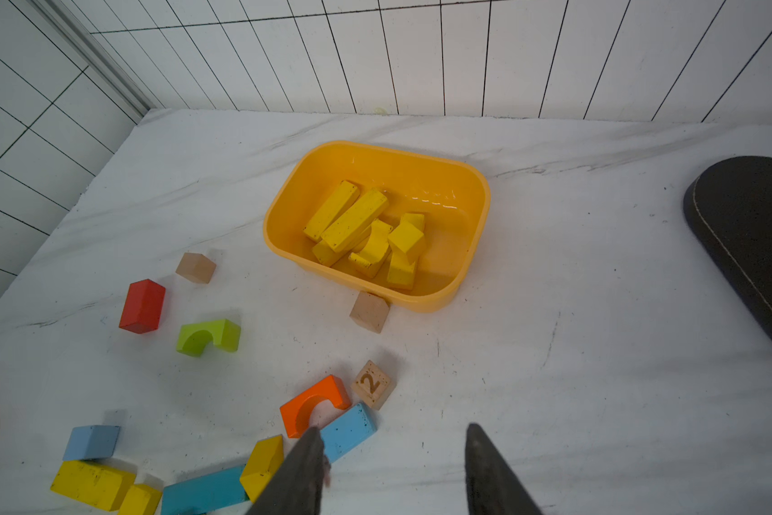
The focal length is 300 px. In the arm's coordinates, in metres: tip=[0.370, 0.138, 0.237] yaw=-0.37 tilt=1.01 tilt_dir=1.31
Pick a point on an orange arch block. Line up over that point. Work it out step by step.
Orange arch block: at (310, 401)
Going straight down, the gripper lands at: (433, 458)
Offset right in the image ≈ -0.119 m
Offset up in the image ≈ 0.046 m
Image right, in the arm's axes = (cos(yaw), sin(yaw)) = (cos(-0.37), sin(-0.37)) = (0.932, -0.362)
Image up, in the arm's axes = (-sin(yaw), cos(yaw)) = (0.362, 0.932)
Move = offset right × image right + offset up × image up = -0.119 × (0.932, -0.362) + 0.046 × (0.362, 0.932) = (-0.094, 0.086) m
Target = tip + move = (0.370, 0.138) + (-0.094, 0.086) = (0.276, 0.224) m
Distance to move = √((-0.094)² + 0.086²) = 0.127 m
Lined up to begin with (within 0.02 m)? 0.127 ≥ 0.02, so no
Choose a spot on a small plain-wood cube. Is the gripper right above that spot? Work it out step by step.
Small plain-wood cube: at (372, 384)
Going straight down, the gripper lands at: (433, 458)
Offset right in the image ≈ -0.053 m
Offset up in the image ≈ 0.057 m
Image right, in the arm's axes = (cos(yaw), sin(yaw)) = (cos(-0.37), sin(-0.37)) = (0.932, -0.362)
Image up, in the arm's axes = (-sin(yaw), cos(yaw)) = (0.362, 0.932)
Move = offset right × image right + offset up × image up = -0.053 × (0.932, -0.362) + 0.057 × (0.362, 0.932) = (-0.029, 0.072) m
Target = tip + move = (0.370, 0.138) + (-0.029, 0.072) = (0.341, 0.210) m
Distance to move = √((-0.029)² + 0.072²) = 0.078 m
Lined up (within 0.02 m)? 0.078 ≥ 0.02, so no
